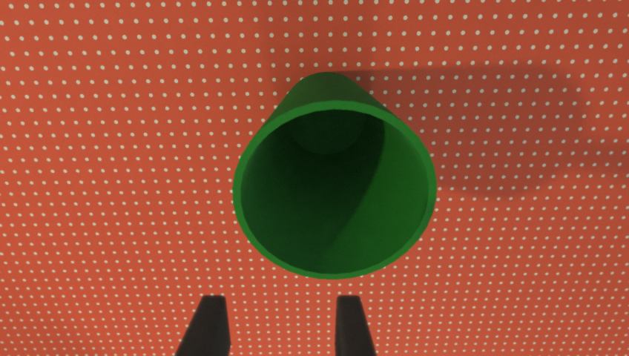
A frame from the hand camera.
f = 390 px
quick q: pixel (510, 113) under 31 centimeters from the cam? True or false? true
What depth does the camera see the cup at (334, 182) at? I'd estimate 21.8 centimeters.
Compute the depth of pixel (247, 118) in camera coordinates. It's roughly 23.9 centimeters from the lens.
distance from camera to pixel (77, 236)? Somewhere near 27.7 centimeters.
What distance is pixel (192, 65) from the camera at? 22.5 centimeters, roughly.
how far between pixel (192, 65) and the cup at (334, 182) 10.5 centimeters or so.
